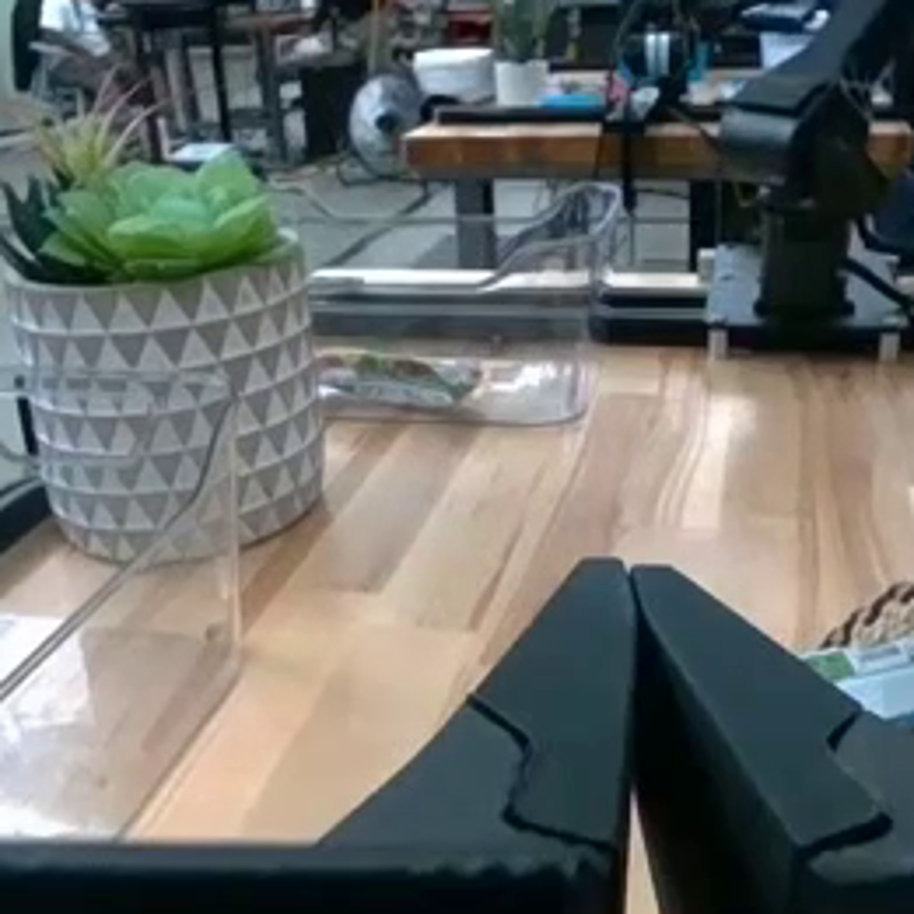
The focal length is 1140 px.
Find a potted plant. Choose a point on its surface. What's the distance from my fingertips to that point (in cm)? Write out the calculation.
Where the fingertips would meet: at (644, 625), depth: about 11.0 cm
Potted plant: at (155, 260), depth: about 46.4 cm
Ahead = object depth - fingertip depth = 46.4 - 11.0 = 35.4 cm
Right of the fingertips: about -16.7 cm
Down from the fingertips: about -8.7 cm
Straight-line distance = sqrt(ahead^2 + right^2 + down^2) = sqrt(35.4^2 + (-16.7)^2 + (-8.7)^2) = 40.1 cm
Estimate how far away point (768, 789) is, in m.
0.06
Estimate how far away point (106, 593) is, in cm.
47.3
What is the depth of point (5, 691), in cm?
41.5
